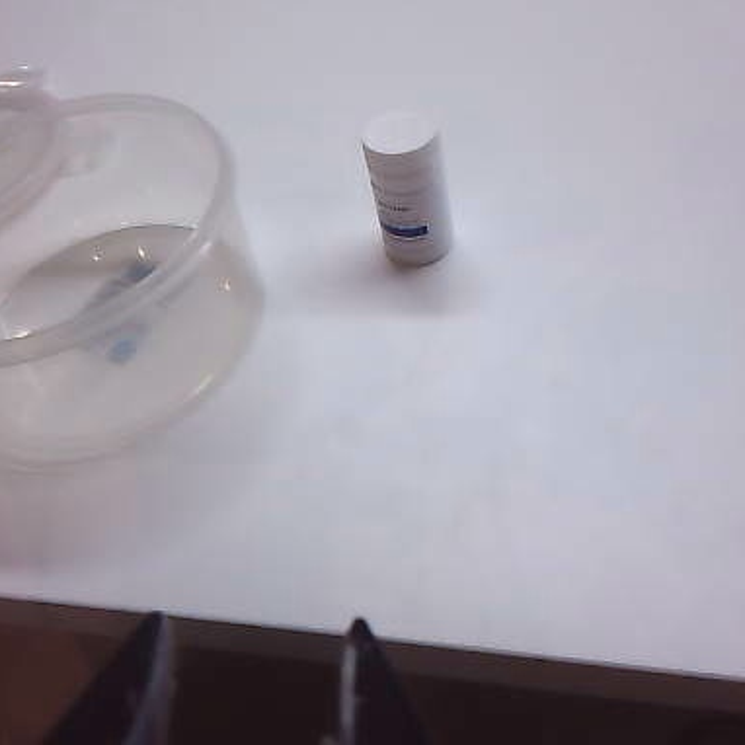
A gripper closing on the bottle seen at (398, 139) needs an opening of about 0.031 m.
Physically, the bottle seen at (398, 139) is about 0.069 m in length.
